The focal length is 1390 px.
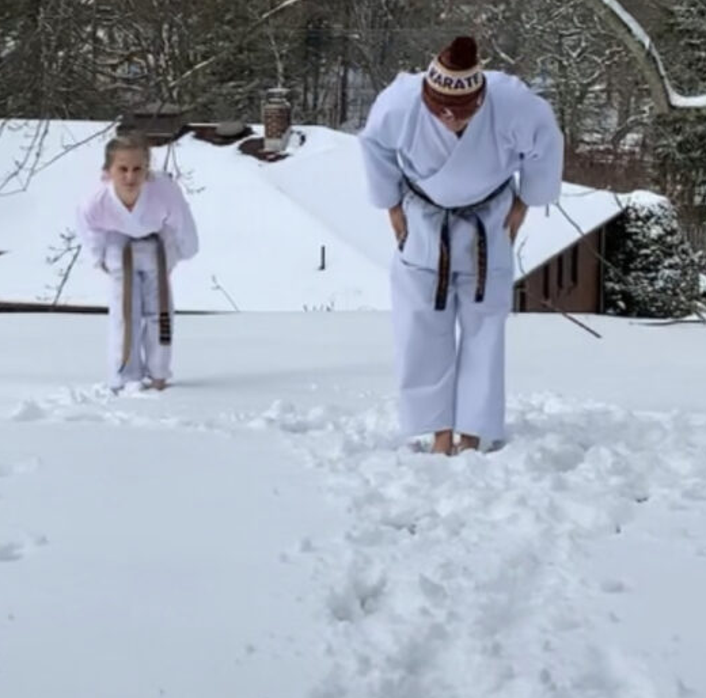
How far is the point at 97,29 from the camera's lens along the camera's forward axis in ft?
48.9

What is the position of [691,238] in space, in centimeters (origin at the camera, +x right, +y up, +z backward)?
(804, 264, -3316)

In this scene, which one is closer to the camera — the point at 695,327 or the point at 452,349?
the point at 452,349

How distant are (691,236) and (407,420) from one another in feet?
97.2

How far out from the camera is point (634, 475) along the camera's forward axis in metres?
4.49

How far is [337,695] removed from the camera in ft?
9.47

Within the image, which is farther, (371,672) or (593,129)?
(593,129)

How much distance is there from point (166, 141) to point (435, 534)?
30.4 ft

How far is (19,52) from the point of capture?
1193 cm

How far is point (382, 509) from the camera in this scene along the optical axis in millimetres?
4050

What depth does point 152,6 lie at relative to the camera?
17.4 meters

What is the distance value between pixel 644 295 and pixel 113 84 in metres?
9.25

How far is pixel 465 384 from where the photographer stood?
16.1ft

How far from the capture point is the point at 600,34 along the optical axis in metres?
23.8

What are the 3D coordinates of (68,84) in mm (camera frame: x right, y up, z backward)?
(-3123, 2898, -14991)

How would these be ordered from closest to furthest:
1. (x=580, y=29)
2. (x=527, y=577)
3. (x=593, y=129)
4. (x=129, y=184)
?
(x=527, y=577), (x=129, y=184), (x=580, y=29), (x=593, y=129)

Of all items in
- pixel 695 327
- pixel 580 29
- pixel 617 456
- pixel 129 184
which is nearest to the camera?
pixel 617 456

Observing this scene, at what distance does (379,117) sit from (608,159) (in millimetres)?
30846

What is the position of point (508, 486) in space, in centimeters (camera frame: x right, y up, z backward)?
(48, -42, -434)

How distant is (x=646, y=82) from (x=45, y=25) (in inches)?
162

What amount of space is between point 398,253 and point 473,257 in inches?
10.8

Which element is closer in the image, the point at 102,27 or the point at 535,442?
the point at 535,442

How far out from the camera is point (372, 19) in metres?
32.7
